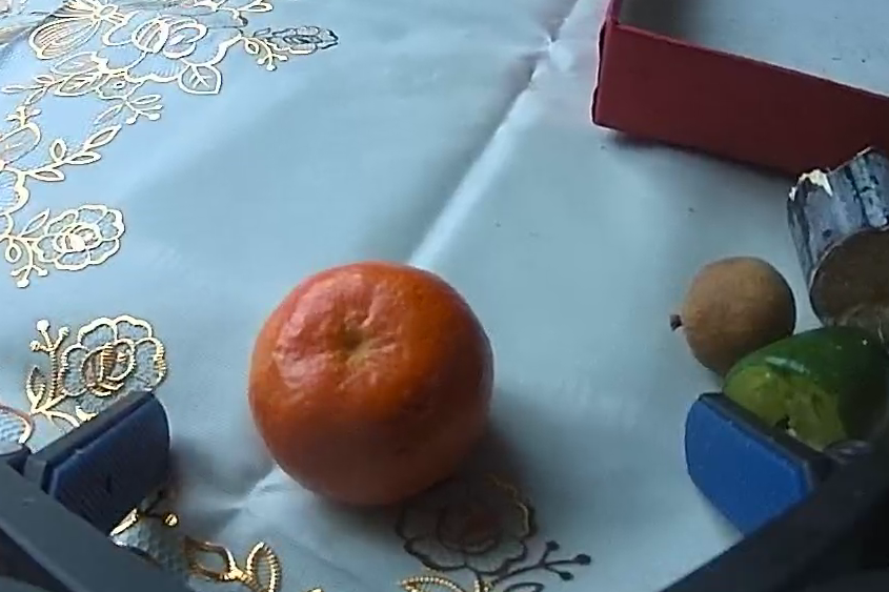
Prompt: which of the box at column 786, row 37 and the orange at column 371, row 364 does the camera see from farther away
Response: box

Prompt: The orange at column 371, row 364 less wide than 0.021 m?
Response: No

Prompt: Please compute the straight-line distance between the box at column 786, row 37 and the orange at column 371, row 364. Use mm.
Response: 233

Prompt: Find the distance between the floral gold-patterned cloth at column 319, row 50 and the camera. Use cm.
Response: 27.3

